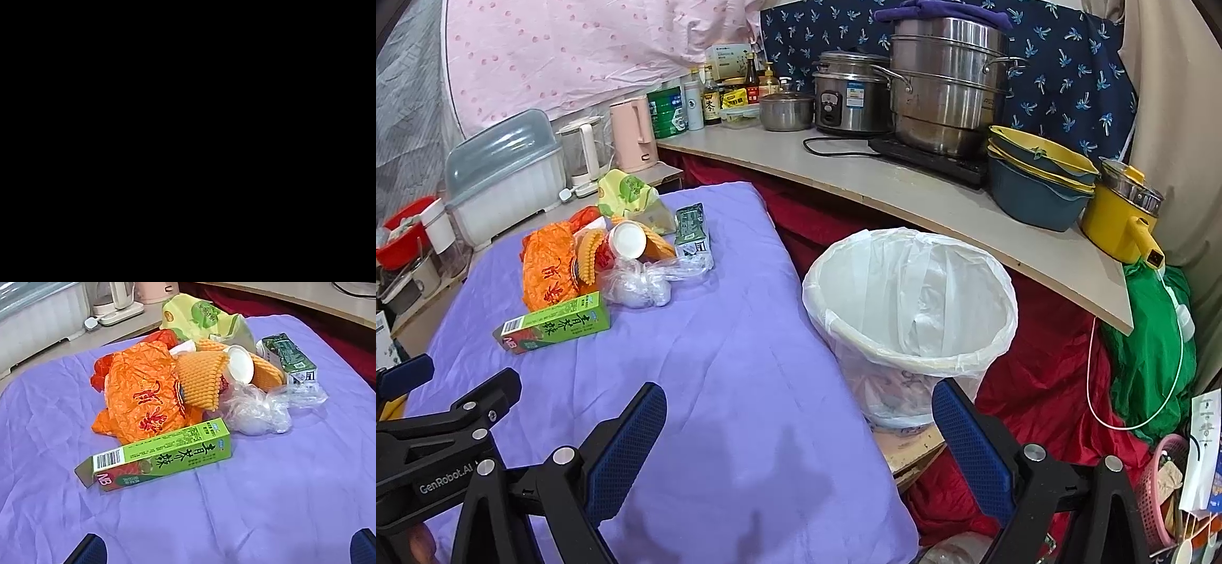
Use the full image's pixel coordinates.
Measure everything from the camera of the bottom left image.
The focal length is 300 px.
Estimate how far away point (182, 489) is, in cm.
31.0
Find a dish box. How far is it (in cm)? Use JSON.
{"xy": [26, 310], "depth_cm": 59.2}
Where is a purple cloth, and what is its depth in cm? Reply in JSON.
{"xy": [215, 528], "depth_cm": 27.5}
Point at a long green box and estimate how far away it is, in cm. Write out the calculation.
Location: (156, 462)
Endpoints: (148, 439), (159, 477)
Span in pixels = √((159 - 148)² + (477 - 439)²) = 40 px
Real span ≈ 4.2 cm
Distance from the camera = focal length × real span / span in pixels = 300 × 4.2 / 40 = 31.5 cm
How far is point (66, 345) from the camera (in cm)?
73.0
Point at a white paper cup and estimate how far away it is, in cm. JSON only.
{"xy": [240, 365], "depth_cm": 36.9}
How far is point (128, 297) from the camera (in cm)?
81.0
